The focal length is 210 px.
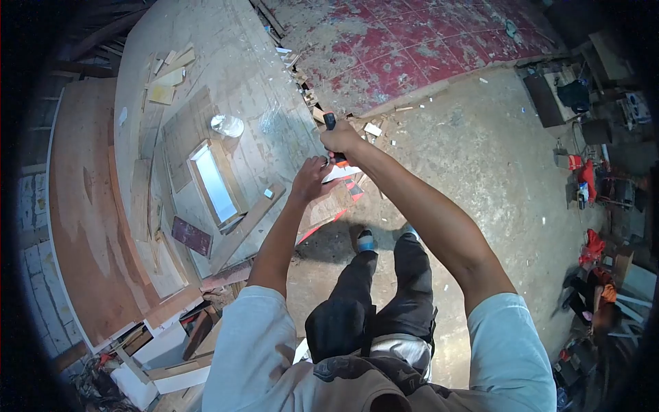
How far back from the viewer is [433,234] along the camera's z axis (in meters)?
0.268

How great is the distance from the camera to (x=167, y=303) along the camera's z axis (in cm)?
108.2

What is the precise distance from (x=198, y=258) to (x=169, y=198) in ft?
0.881

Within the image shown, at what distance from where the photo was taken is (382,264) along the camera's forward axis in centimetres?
137.3

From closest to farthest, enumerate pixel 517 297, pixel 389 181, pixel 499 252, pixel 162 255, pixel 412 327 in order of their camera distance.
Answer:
pixel 517 297 < pixel 389 181 < pixel 412 327 < pixel 162 255 < pixel 499 252

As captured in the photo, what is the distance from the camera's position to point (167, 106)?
0.594 m

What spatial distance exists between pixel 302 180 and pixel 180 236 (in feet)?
1.770

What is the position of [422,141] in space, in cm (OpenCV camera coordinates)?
(50.8, -44.9, 119.7)

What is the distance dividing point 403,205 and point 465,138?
1.219 meters

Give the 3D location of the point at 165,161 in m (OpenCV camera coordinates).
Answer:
(-0.717, -0.209, 0.621)

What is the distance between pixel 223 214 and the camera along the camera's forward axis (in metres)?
0.625

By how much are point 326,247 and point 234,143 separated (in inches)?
37.59

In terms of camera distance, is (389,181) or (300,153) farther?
(300,153)

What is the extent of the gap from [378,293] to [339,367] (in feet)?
4.024

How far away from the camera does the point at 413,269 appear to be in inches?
31.60

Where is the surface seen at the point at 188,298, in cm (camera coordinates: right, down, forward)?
(-124.5, 69.3, 129.0)

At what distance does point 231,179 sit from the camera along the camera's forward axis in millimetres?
575

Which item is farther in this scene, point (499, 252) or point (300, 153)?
point (499, 252)

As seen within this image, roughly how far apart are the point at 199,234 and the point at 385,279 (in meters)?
1.165

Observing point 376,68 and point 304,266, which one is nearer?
point 376,68

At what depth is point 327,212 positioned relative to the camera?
0.612 metres

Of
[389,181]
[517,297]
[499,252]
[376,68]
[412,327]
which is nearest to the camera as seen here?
[517,297]

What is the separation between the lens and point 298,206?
518mm
